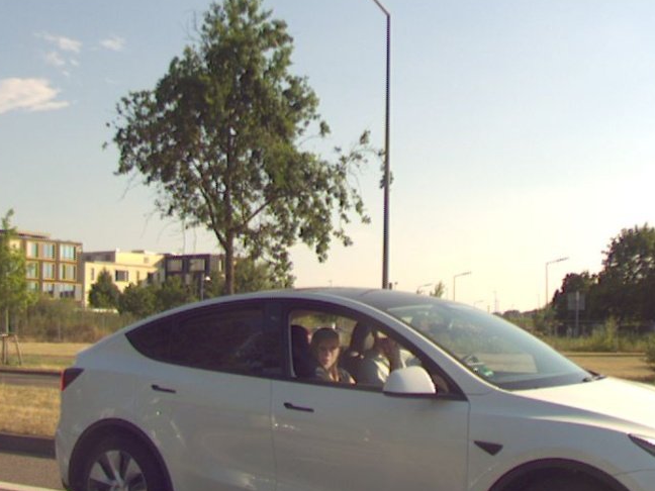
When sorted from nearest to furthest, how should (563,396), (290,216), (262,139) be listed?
(563,396), (262,139), (290,216)

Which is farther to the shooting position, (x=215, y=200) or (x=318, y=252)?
(x=215, y=200)

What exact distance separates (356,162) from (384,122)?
3234 mm

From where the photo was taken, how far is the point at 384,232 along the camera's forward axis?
26149 mm

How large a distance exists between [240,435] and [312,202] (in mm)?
21856

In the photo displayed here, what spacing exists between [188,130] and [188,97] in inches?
34.6

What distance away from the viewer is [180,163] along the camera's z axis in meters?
31.5

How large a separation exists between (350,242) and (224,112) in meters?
5.31

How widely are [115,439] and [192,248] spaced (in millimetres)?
25420

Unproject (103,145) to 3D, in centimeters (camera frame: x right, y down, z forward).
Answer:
(-628, -270, 2807)

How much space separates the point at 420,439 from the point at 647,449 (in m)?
1.08

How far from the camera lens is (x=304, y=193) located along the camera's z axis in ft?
88.6

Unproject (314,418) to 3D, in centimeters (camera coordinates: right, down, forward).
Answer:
(-7, 91, 542)

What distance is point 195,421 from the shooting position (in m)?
5.89

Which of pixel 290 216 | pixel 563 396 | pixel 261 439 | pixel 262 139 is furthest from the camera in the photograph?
pixel 290 216

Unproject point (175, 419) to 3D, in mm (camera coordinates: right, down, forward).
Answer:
(-911, 1020, 5973)

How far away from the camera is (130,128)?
30.1 m

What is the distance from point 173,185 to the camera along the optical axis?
98.3 ft

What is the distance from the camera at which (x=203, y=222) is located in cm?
2951

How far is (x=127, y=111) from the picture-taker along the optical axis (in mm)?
27055

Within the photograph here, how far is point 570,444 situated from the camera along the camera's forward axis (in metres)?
4.58

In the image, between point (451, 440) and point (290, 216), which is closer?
point (451, 440)
